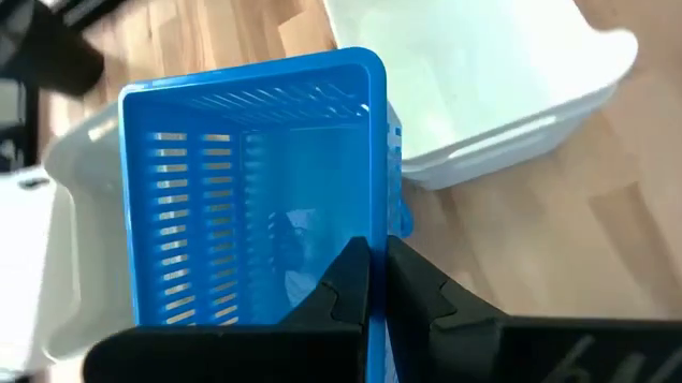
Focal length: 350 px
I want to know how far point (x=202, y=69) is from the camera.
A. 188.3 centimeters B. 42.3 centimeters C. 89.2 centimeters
B. 42.3 centimeters
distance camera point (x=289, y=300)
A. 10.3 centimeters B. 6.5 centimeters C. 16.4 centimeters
C. 16.4 centimeters
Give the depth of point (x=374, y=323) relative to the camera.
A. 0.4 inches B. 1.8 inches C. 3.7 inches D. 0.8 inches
C. 3.7 inches
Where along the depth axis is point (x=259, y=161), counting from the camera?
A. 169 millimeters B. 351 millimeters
A. 169 millimeters
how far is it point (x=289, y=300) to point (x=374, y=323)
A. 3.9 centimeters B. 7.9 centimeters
B. 7.9 centimeters
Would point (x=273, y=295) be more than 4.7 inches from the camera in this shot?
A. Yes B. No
A. Yes
